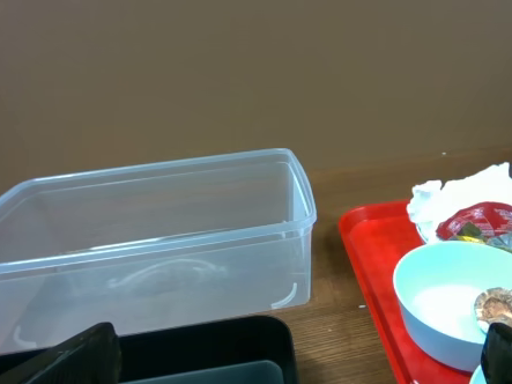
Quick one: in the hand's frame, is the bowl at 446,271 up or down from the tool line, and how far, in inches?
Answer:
Go 5.3 in down.
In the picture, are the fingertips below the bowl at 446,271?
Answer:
Yes.
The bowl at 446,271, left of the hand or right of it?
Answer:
Right, that's it.
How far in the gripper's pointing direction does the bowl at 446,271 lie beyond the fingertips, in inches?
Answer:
8.7 in from the fingertips.
